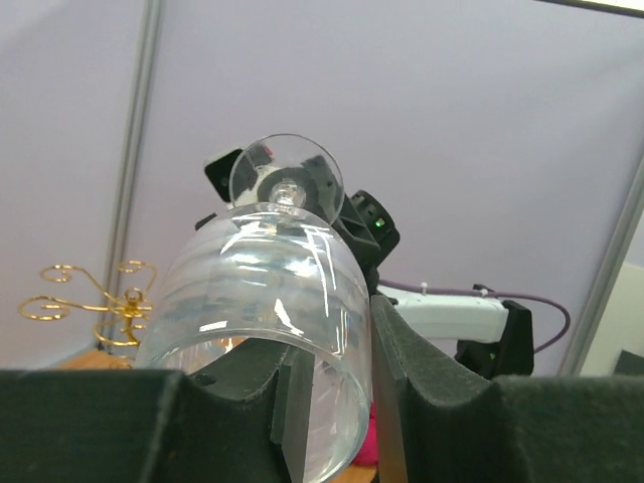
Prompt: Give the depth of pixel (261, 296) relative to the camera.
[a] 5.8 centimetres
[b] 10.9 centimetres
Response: b

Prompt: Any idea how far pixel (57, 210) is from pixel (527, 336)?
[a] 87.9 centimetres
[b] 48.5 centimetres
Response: a

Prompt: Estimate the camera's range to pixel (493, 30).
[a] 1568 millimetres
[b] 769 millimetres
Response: b

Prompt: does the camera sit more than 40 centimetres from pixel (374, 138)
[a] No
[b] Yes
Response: b

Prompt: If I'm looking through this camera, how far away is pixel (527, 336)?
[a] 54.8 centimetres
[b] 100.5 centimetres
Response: a

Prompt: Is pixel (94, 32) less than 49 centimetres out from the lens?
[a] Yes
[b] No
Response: b

